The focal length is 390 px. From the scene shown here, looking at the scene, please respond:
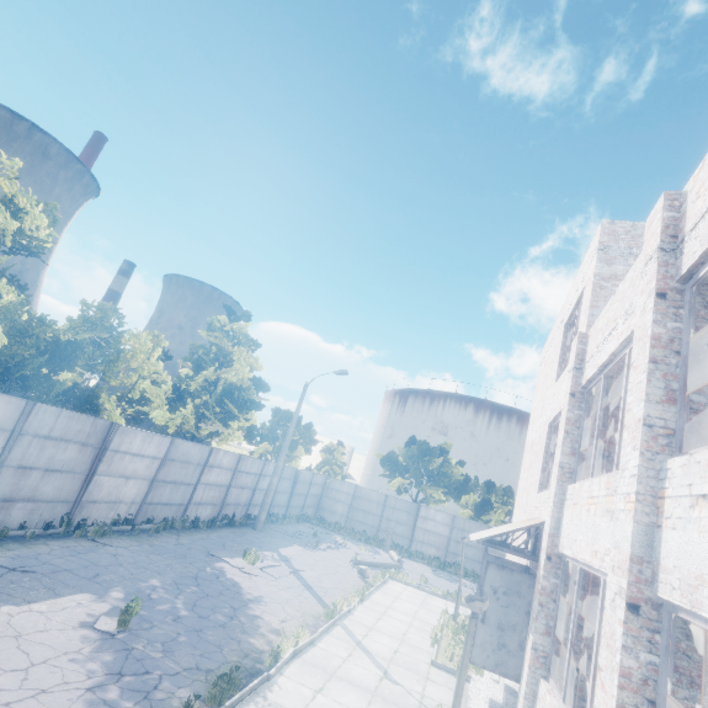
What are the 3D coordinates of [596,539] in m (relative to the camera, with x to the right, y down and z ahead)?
(3.54, 2.72, 5.51)

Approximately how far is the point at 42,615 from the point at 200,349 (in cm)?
1587

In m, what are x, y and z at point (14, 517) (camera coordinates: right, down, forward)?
(-10.11, 4.92, 12.02)

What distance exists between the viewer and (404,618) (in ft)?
46.8

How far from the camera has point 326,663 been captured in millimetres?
9332

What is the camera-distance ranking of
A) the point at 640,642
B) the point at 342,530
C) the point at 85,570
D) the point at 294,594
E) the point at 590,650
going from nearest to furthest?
1. the point at 640,642
2. the point at 590,650
3. the point at 85,570
4. the point at 294,594
5. the point at 342,530

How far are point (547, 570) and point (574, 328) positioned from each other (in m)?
7.20

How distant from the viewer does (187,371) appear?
76.2 ft

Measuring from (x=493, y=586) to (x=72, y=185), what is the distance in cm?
9494

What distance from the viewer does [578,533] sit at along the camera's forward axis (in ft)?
21.3

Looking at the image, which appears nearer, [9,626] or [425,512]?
[9,626]

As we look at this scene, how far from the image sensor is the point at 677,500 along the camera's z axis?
354 cm

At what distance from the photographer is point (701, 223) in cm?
431

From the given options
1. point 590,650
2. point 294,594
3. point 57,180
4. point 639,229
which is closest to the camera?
point 590,650

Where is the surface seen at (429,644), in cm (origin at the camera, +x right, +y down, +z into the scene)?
(245, 946, 1239)

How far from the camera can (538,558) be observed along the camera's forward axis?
8.90m

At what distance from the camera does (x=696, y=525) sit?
3.16m

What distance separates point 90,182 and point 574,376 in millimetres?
96557

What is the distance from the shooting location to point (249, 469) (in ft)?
76.7

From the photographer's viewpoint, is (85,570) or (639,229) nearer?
(639,229)

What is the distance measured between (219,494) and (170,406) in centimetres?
560

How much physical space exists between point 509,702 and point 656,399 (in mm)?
7923

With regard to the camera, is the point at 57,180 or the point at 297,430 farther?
the point at 57,180
